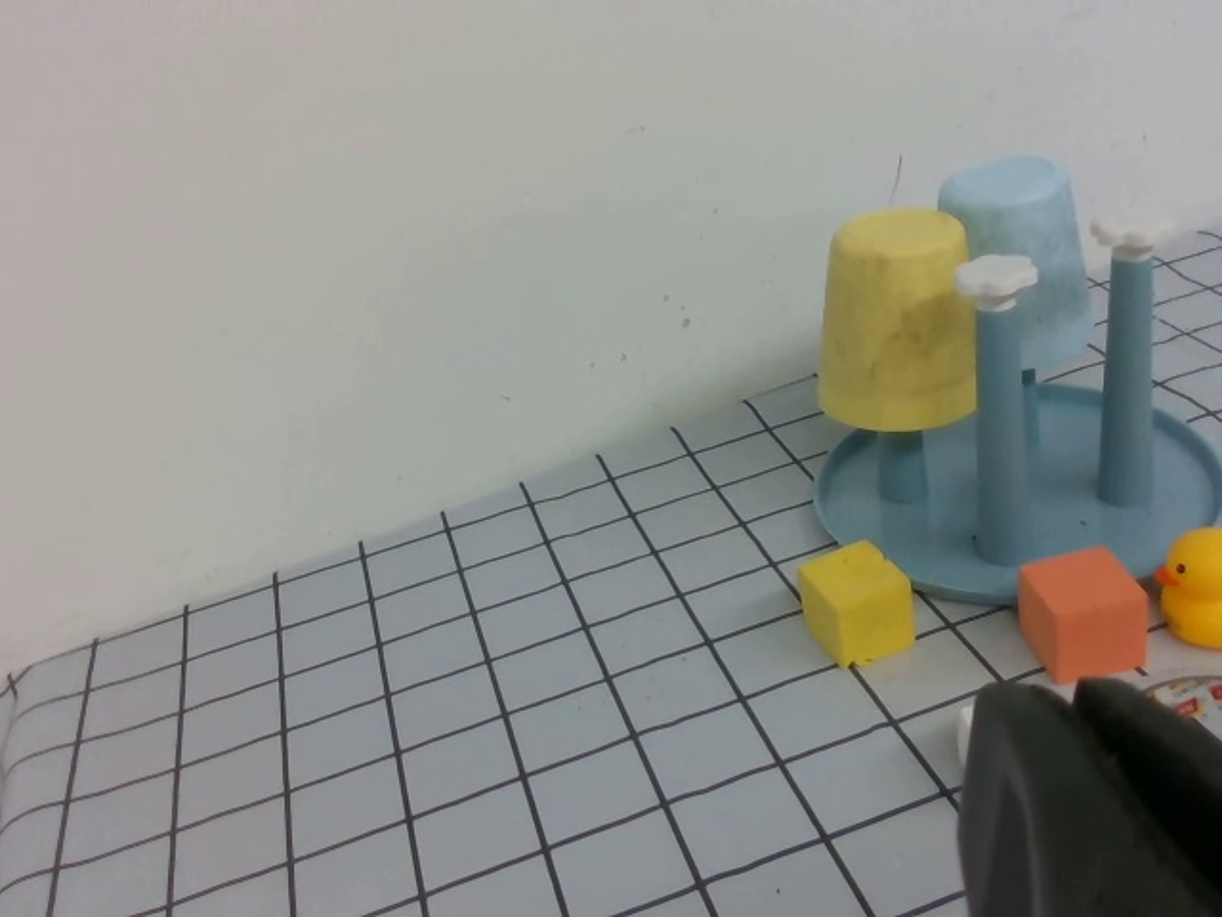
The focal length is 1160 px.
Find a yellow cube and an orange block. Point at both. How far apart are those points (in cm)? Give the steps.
Yellow cube: pixel (854, 593), depth ≈ 47.4 cm
Orange block: pixel (1083, 606), depth ≈ 44.2 cm
Offset in the image plane ≈ 7.9 cm
Depth offset = 47.4 - 44.2 = 3.2 cm
Distance = √(offset in the image plane² + depth offset²) = √(7.9² + 3.2²) = 8.5 cm
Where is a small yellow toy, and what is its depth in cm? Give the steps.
Location: (1190, 577)
Edges: (1188, 532), (1188, 640)
Size in pixels = 640 - 532 = 108 px
Real size ≈ 4.3 cm
Depth = focal length × real size / size in pixels = 1160 × 4.3 / 108 = 46.2 cm
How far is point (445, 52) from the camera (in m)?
0.551
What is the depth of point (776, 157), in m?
0.643
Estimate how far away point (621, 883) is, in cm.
41.2
